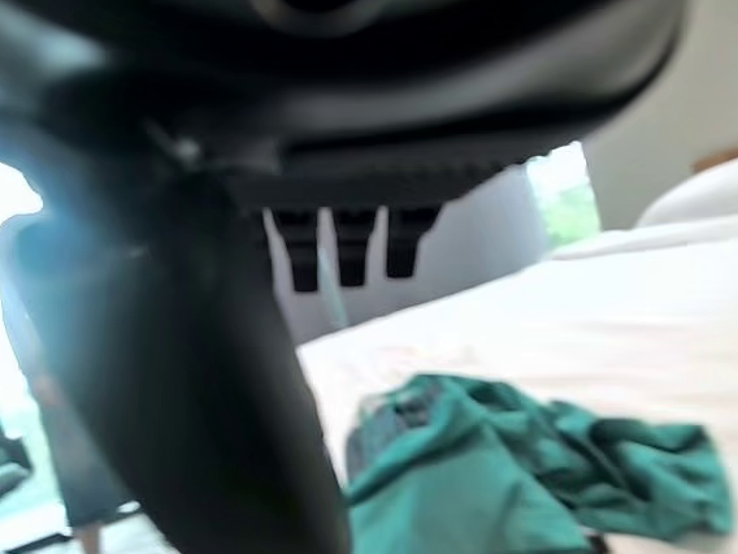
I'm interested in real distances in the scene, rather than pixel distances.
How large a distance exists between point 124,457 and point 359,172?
6.2 centimetres

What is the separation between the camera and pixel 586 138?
6.2 centimetres

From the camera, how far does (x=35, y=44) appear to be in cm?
5.1

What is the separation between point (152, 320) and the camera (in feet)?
0.192

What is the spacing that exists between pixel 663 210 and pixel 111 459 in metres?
1.466

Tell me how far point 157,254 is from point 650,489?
0.249 meters

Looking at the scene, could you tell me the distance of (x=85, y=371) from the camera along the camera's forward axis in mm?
58

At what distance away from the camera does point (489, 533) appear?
0.623 feet

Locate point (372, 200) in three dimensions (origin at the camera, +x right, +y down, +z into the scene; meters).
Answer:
(0.001, -0.015, 0.080)

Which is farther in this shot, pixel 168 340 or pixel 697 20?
pixel 697 20

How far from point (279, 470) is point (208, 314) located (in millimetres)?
30

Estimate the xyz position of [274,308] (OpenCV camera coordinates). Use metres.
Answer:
(-0.018, 0.006, 0.071)

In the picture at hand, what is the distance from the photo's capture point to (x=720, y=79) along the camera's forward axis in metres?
1.266

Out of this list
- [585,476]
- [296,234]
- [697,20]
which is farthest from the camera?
[697,20]

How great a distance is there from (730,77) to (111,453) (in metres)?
1.766

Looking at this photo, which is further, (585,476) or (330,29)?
(585,476)

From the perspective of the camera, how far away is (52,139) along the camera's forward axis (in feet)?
0.177

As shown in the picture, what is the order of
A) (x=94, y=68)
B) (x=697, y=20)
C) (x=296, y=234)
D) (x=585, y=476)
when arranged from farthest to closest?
(x=697, y=20) → (x=585, y=476) → (x=296, y=234) → (x=94, y=68)

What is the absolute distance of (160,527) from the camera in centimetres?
6.5

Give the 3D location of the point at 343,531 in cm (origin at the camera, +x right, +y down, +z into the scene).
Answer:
(-0.5, 5.1, 7.6)

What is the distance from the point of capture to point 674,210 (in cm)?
115.5

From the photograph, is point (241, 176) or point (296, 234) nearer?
point (241, 176)
